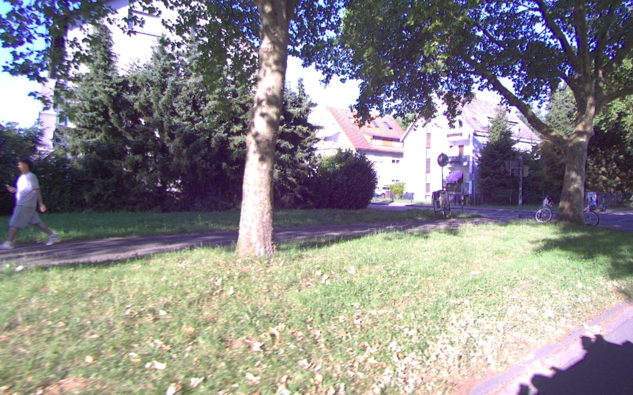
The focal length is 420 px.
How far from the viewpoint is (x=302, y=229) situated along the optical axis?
11938 millimetres

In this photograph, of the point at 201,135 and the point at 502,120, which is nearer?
the point at 201,135

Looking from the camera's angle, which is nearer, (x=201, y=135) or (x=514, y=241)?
(x=514, y=241)

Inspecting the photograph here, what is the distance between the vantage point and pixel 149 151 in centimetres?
2097

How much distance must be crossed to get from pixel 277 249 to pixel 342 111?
189ft

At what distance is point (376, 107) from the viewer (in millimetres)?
20284

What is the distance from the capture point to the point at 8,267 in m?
5.89

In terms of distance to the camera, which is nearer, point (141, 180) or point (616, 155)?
point (141, 180)

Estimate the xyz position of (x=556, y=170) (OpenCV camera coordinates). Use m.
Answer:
(24.76, -2.71, 42.78)

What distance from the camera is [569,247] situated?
29.2 feet

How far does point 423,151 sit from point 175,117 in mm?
33574

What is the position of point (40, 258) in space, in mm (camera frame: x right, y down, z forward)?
(-4709, 1002, 7103)

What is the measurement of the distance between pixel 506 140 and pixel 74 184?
3488 cm

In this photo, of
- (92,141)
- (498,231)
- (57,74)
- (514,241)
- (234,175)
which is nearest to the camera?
(57,74)

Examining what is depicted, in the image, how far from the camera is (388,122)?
67322 mm

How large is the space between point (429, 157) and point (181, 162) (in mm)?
33309

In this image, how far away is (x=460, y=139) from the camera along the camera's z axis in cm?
4519

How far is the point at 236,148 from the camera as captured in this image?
73.0 feet

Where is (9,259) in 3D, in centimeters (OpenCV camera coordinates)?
(-507, 99, 687)

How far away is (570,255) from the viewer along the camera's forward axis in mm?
8016

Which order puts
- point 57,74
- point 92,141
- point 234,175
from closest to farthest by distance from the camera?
point 57,74 → point 92,141 → point 234,175

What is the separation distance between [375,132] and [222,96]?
165ft

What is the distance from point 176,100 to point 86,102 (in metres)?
4.00
